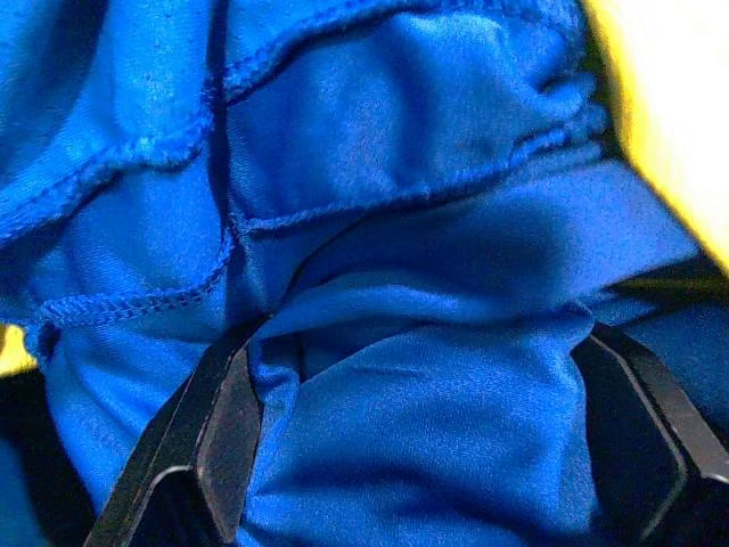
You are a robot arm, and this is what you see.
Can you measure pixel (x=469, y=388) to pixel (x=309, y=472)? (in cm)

3.5

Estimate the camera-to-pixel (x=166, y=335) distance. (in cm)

9.1

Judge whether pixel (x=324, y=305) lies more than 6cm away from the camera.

yep

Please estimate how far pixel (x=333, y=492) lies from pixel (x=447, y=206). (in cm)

5.7

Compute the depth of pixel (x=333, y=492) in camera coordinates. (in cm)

8.6

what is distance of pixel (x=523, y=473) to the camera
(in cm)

7.9

